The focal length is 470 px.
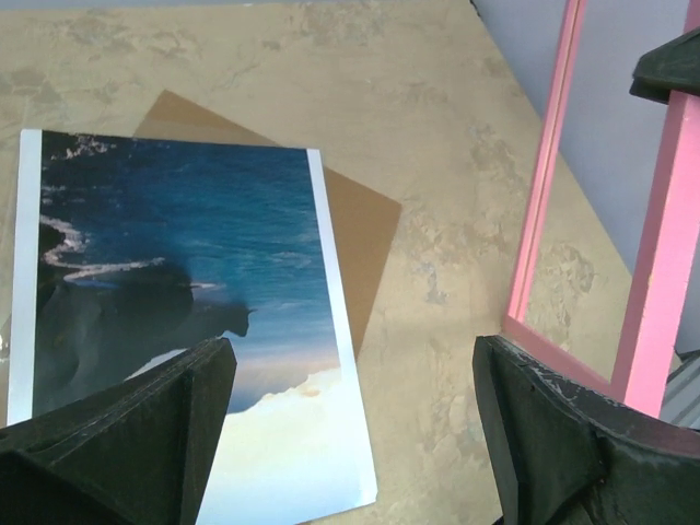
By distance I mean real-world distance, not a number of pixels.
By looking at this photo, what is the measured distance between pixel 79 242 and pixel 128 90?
0.185 meters

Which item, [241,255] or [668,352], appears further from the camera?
[241,255]

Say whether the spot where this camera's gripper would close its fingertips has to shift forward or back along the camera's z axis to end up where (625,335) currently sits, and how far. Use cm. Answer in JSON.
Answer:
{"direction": "forward", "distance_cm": 12.1}

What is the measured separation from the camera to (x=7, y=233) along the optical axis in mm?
433

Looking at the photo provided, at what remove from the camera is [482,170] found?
67.3 centimetres

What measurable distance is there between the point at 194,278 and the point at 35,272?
13.1cm

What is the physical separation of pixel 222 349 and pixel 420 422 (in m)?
0.408

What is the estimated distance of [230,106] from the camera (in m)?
0.561

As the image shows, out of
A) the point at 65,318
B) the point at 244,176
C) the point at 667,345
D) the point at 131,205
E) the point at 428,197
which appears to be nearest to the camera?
the point at 667,345

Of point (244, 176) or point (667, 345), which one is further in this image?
point (244, 176)

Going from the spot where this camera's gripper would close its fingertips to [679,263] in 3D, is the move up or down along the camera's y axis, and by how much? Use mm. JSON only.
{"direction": "up", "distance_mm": 26}

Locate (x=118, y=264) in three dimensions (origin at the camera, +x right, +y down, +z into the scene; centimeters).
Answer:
(-21.6, 0.2, 45.1)

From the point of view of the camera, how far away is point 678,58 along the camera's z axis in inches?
9.32

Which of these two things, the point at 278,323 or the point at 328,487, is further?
the point at 278,323

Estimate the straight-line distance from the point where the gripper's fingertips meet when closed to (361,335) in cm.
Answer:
37.0

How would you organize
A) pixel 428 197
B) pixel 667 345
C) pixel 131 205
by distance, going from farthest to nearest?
pixel 428 197 > pixel 131 205 > pixel 667 345

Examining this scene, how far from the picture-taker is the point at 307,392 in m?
0.470

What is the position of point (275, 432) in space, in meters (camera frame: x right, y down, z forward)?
(-0.070, 0.160, 0.446)

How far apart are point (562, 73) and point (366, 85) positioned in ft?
0.899

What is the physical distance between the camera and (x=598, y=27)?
678 mm

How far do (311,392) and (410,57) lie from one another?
0.513 meters

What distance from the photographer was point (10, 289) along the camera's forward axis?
418 mm

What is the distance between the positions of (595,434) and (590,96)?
78.6 cm

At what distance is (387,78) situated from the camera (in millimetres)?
671

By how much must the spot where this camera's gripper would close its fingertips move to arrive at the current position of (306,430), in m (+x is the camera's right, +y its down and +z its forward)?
(-0.043, 0.136, 0.308)

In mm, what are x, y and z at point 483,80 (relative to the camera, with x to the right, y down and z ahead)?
(217, -294, 747)

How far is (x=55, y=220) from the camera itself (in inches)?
17.55
